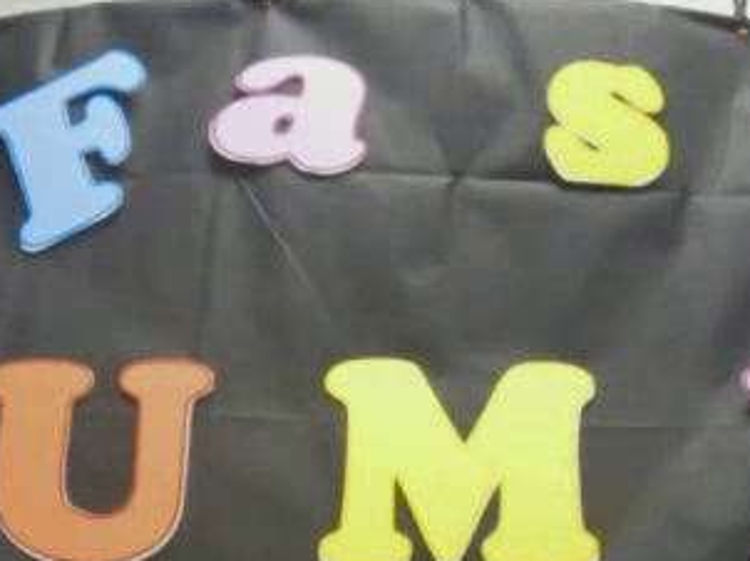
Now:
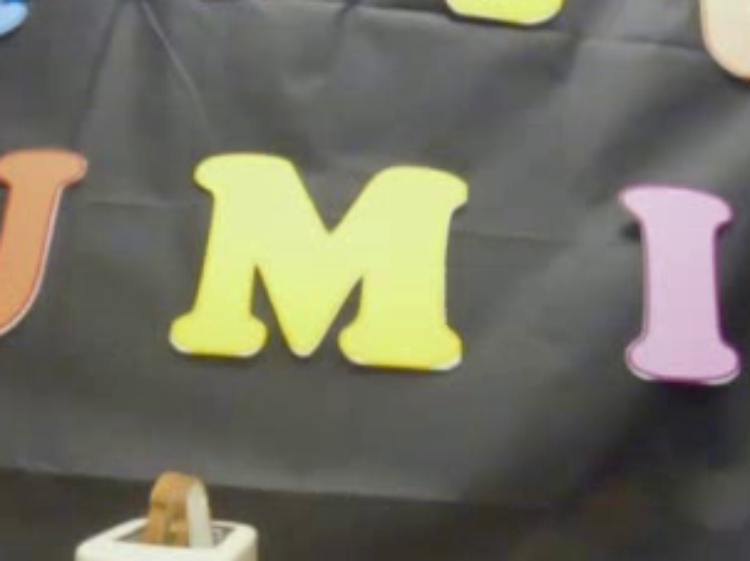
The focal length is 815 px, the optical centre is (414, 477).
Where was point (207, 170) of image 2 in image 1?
[336, 377]
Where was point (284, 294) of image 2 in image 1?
[425, 506]
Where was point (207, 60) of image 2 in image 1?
[319, 250]
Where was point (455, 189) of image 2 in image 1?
[583, 384]
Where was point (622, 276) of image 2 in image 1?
[748, 460]
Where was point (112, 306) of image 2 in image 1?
[256, 522]
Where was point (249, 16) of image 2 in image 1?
[355, 195]
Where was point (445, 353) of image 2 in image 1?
[584, 556]
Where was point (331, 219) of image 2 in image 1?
[464, 426]
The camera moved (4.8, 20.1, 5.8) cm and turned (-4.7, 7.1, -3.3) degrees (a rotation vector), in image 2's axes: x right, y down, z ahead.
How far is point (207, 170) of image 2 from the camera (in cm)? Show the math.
Match in image 1: (336, 377)
Lens distortion: too large to triangulate
Estimated depth ~ 93.2 cm
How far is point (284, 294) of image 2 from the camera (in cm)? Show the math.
Match in image 1: (425, 506)
Lens distortion: too large to triangulate
Estimated depth ~ 93.5 cm
